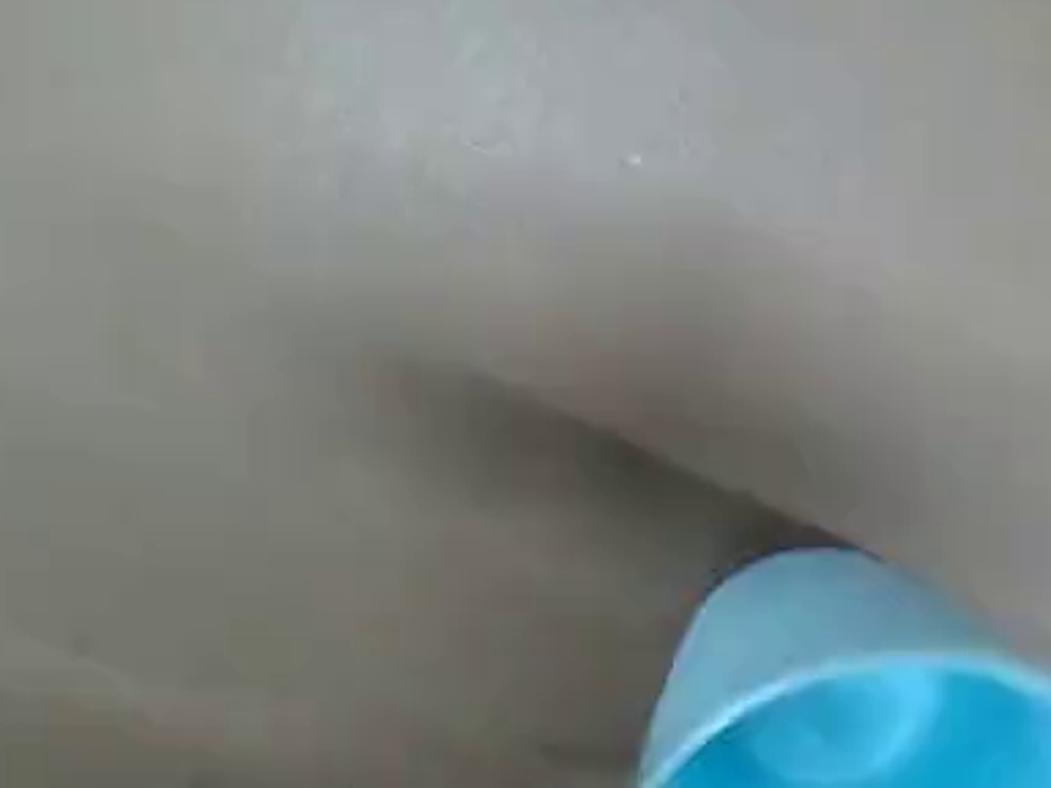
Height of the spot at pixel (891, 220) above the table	0.0 centimetres
